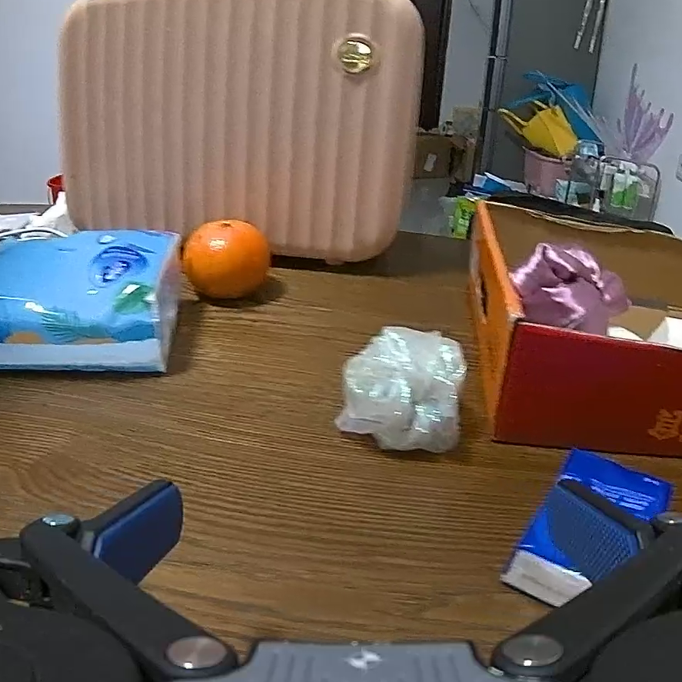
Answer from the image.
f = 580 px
[request] If the right half of the photo were blacked out, could you still see the blue tissue pack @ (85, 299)?
[reply] yes
[request] To bring the orange @ (226, 257) horizontally closer to the blue tissue pack, is moving it rightward in the image the wrong way?
[reply] yes
[request] To look directly at the orange @ (226, 257), should a person sharing the camera's viewpoint turn right or left?
[reply] left
